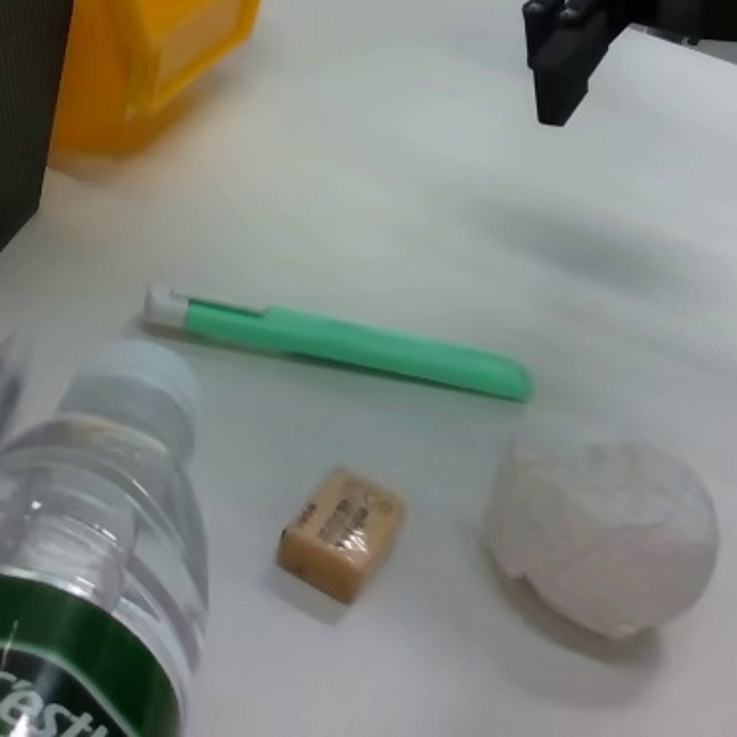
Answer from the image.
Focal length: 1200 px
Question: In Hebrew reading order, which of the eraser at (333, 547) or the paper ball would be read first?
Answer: the paper ball

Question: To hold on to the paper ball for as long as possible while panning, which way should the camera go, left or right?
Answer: right

